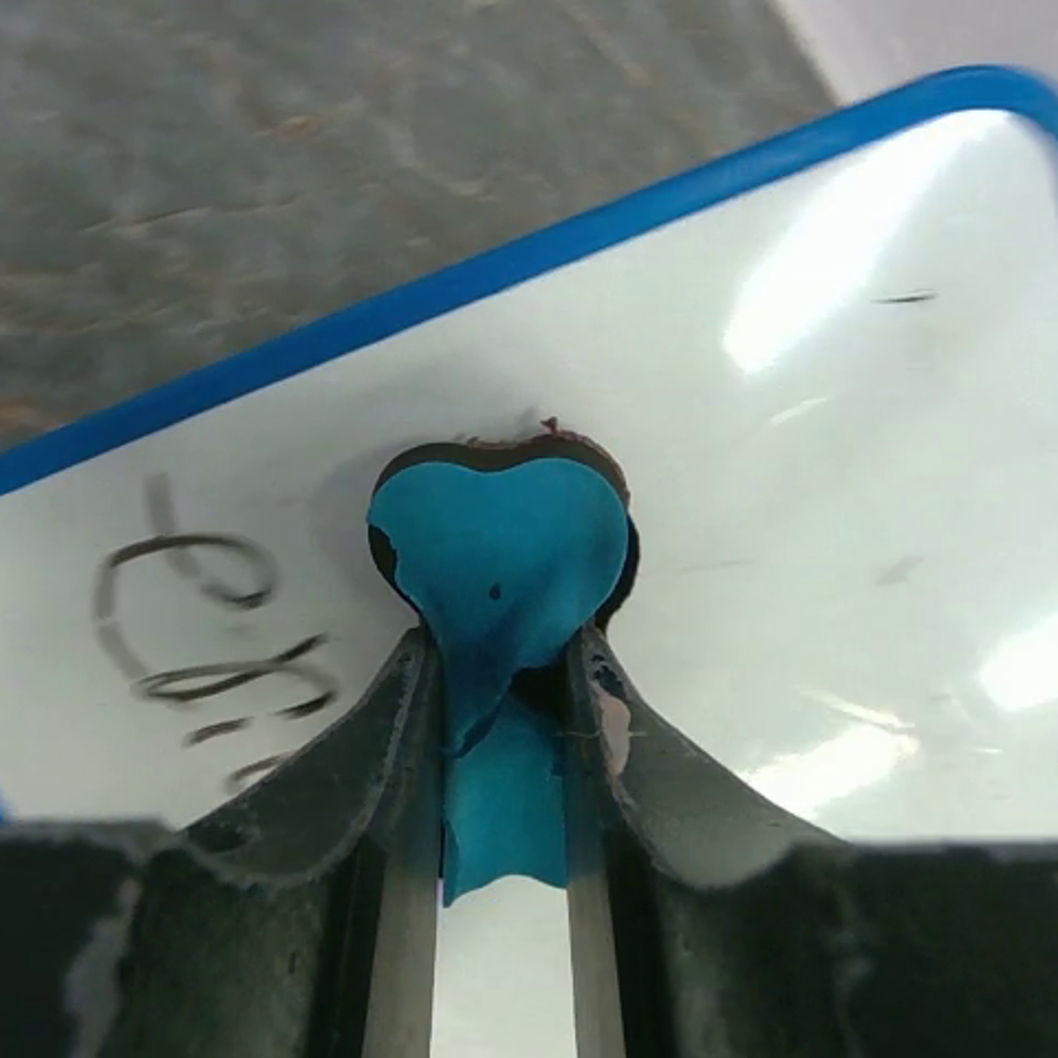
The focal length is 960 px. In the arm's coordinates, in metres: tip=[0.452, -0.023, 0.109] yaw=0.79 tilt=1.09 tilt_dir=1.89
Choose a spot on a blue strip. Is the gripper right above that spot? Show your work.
Blue strip: pixel (984, 87)
Going straight down, the gripper lands at: (228, 621)
Offset right in the image: about 0.036 m
Offset up in the image: about 0.078 m
Image right, in the arm's axes = (cos(yaw), sin(yaw)) = (cos(0.79), sin(0.79)) = (0.704, 0.710)
Image up, in the arm's axes = (-sin(yaw), cos(yaw)) = (-0.710, 0.704)
Move = offset right * image right + offset up * image up = 0.036 * (0.704, 0.710) + 0.078 * (-0.710, 0.704) = (-0.030, 0.080) m
Goal = tip + move = (0.452, -0.023) + (-0.030, 0.080) = (0.422, 0.057) m
Distance to move = sqrt((-0.030)^2 + 0.080^2) = 0.085 m
Lined up (within 0.02 m)? 0.085 >= 0.02, so no
